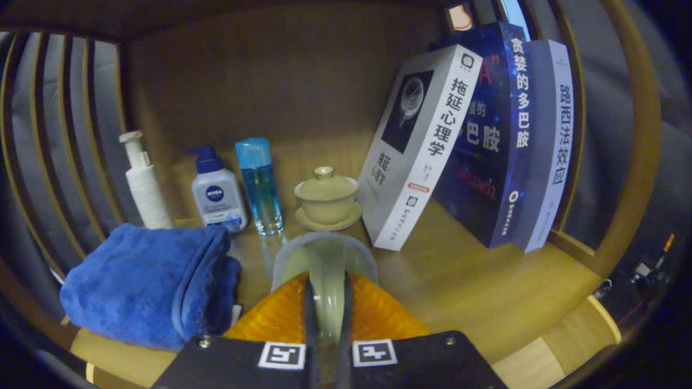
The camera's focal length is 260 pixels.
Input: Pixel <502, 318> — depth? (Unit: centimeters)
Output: Maybe 16.2 cm.
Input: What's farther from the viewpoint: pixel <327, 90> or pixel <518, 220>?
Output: Pixel <327, 90> is deeper.
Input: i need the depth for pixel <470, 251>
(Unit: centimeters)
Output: About 25.7 cm from the camera.
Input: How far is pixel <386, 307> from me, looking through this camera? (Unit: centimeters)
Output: I'd say 10.6 cm.
